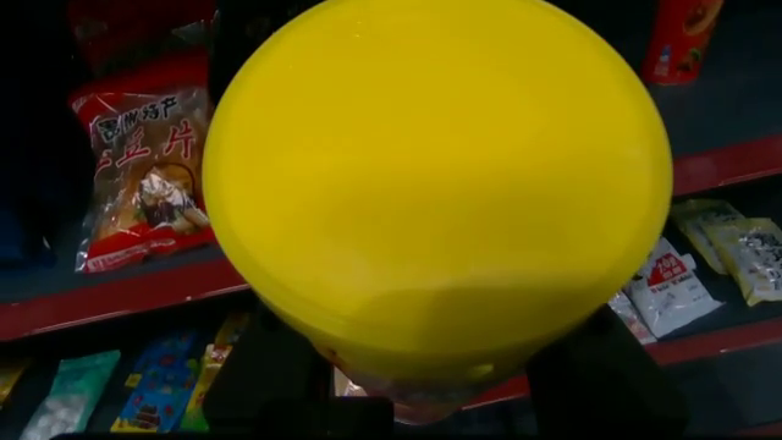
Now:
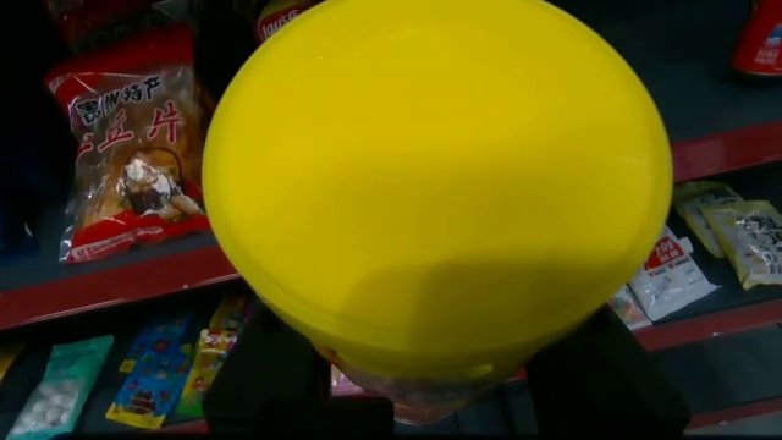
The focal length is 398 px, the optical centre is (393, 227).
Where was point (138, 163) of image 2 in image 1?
[154, 177]
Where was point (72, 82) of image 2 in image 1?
[94, 102]
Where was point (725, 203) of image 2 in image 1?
[726, 220]
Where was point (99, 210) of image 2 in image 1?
[115, 223]
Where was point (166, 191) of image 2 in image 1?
[180, 204]
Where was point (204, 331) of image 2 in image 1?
[210, 346]
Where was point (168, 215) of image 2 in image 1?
[180, 228]
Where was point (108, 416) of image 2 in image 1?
[112, 430]
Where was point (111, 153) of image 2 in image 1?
[129, 168]
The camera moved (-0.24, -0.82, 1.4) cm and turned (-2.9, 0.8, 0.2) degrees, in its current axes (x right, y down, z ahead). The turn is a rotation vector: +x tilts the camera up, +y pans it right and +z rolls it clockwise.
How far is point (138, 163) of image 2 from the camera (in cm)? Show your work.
In image 1: (154, 177)
Lens distortion: small
Corrected for the turn = (154, 177) rotated by (2.9, -0.8, -0.2) degrees = (144, 157)
Shift in x = 144 − 138 = 6 px, too small to triangulate
Depth by eye ≈ 42.7 cm
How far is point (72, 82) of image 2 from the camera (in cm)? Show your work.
In image 1: (94, 102)
Lens distortion: small
Corrected for the turn = (94, 102) rotated by (2.9, -0.8, -0.2) degrees = (79, 79)
Shift in x = 79 − 72 = 7 px, too small to triangulate
Depth by eye ≈ 47.3 cm
